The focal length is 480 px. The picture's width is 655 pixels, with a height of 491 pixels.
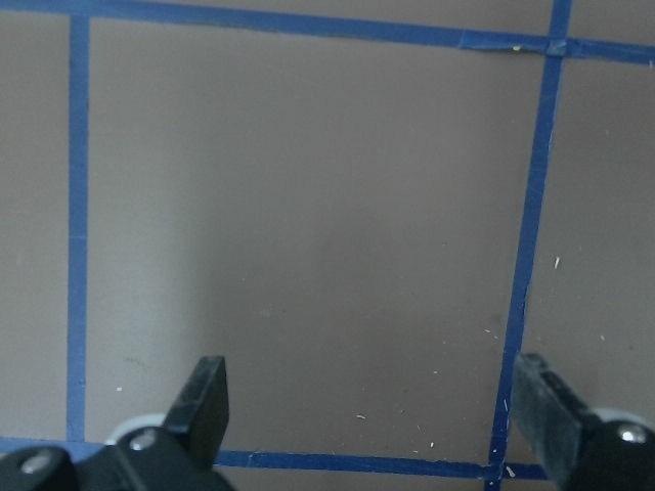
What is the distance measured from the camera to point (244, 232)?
0.253 metres

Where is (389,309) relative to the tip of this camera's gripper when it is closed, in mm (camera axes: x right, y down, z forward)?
(18, -3, 101)

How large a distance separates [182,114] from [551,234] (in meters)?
0.203

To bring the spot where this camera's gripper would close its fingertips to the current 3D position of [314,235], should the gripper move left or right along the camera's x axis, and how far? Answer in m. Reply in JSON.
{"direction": "left", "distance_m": 0.023}

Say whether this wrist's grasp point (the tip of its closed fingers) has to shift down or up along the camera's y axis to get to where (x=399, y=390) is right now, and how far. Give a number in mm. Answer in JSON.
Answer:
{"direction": "down", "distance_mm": 43}

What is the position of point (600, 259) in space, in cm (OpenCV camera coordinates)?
(14.4, 0.8, 25.9)

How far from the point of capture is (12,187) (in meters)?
0.246

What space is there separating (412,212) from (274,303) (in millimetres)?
88

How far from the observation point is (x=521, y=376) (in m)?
0.134

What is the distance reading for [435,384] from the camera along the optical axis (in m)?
0.266

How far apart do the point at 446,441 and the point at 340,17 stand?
0.235m

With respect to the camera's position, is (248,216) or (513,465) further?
(513,465)

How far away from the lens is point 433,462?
10.72 inches

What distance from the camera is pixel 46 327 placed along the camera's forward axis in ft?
0.841

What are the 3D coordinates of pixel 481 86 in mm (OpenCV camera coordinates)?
(75, -81, 246)

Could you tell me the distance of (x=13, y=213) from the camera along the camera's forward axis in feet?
0.813

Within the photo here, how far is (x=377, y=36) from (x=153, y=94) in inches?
4.61

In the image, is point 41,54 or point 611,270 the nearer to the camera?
point 41,54

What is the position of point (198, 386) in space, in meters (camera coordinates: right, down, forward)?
(-0.036, 0.037, 0.124)

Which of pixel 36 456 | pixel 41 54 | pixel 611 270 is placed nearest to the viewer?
pixel 36 456

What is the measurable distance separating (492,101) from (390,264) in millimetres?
100

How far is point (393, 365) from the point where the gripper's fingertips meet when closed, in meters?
0.111

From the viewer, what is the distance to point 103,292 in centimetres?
25.5

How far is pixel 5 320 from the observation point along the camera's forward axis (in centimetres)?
25.5

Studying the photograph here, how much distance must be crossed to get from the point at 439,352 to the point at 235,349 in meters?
0.112

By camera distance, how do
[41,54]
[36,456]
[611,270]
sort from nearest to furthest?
[36,456] < [41,54] < [611,270]

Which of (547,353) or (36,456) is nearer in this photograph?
(36,456)
